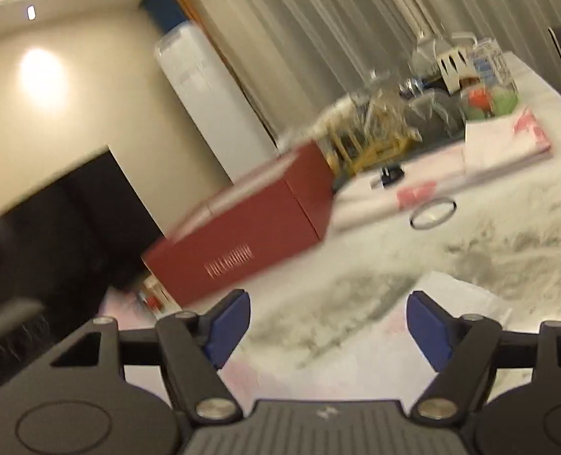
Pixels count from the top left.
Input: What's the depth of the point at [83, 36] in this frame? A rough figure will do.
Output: Somewhere near 208 centimetres.
